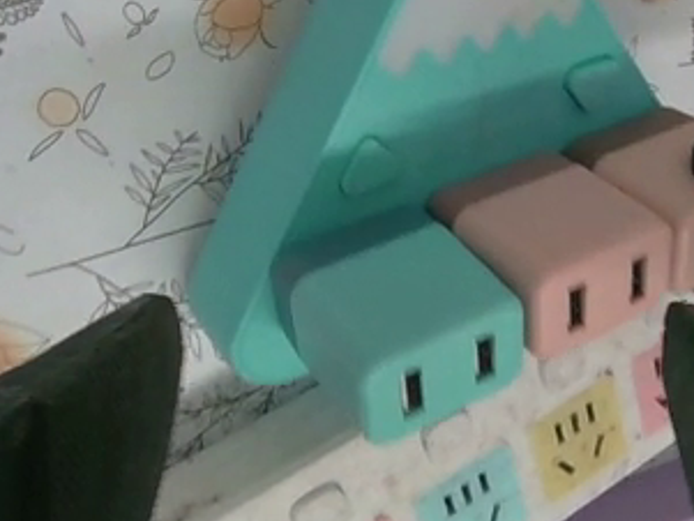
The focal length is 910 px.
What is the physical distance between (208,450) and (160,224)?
66 millimetres

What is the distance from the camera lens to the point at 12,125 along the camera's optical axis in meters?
0.212

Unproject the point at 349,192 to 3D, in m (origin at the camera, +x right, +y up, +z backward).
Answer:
(0.001, 0.016, -0.205)

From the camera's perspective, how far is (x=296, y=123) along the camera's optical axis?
20.5cm

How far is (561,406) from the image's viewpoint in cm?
27.8

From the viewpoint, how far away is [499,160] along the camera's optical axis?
0.730 feet

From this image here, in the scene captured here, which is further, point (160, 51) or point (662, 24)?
point (662, 24)

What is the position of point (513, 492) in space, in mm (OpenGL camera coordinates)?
(52, -71, -281)

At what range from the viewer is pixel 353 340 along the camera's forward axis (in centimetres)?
18.4

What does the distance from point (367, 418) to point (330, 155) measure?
0.188 feet

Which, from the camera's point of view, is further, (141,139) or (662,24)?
(662,24)

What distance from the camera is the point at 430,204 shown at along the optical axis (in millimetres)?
216

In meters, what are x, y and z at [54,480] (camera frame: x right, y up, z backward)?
(-0.032, -0.024, -0.105)

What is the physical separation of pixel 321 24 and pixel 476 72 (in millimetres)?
38

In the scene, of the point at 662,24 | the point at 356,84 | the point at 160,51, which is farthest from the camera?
the point at 662,24

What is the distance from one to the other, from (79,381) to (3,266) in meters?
0.123

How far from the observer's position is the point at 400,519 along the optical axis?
0.864ft

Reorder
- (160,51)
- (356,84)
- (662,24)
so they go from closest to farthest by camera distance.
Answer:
(356,84) → (160,51) → (662,24)

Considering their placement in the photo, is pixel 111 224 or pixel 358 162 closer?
pixel 358 162

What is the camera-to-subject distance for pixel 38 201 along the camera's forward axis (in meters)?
0.221

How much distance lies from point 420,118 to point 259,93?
5.0 centimetres

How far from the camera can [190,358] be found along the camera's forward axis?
0.252 metres
